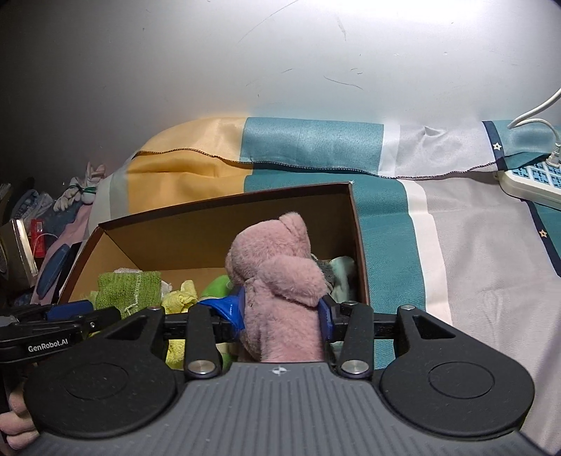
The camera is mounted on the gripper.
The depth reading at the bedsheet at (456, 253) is 0.252 metres.
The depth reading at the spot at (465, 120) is 0.341 metres.
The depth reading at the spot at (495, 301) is 0.198 metres.
